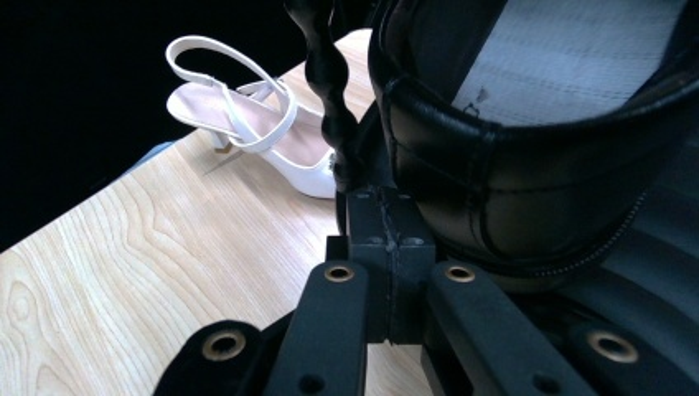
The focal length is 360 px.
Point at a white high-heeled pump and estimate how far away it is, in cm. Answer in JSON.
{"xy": [272, 132], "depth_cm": 28.1}
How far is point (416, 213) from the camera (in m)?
0.092
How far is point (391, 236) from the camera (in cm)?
8.3
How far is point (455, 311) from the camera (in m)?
0.062
